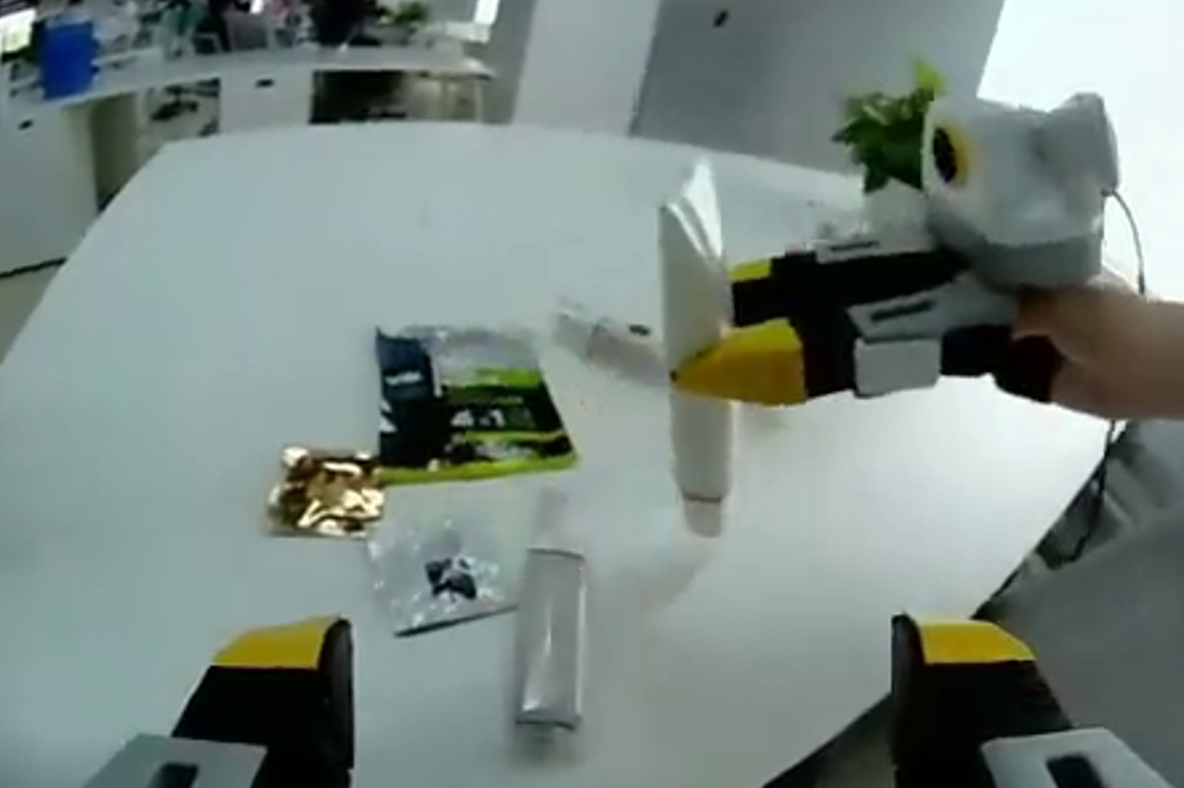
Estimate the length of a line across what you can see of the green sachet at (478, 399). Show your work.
Actual size ~ 11.4 cm
Endpoints: (380, 406), (550, 395)
Size in the image = sqrt((550 - 380)**2 + (406 - 395)**2) = 170 px
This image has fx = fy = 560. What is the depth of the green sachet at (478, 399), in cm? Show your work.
Depth = focal length * actual size / size in the image = 560 * 11.4 / 170 = 37.6 cm
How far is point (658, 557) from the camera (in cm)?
29.1
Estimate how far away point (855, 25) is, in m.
2.133
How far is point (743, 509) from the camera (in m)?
0.334
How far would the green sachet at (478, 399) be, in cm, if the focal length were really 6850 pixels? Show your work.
Depth = focal length * actual size / size in the image = 6850 * 11.4 / 170 = 459.4 cm
